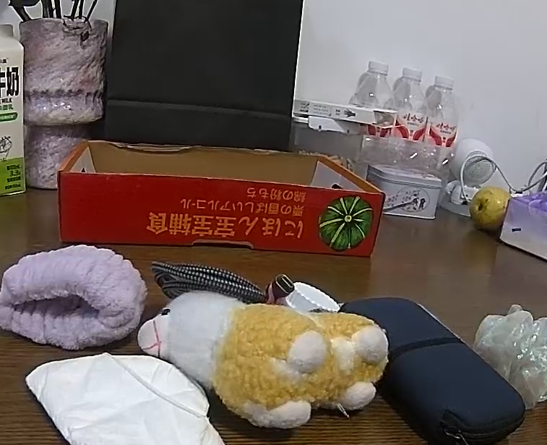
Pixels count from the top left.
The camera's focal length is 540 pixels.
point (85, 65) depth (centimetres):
66.5
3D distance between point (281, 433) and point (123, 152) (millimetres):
518
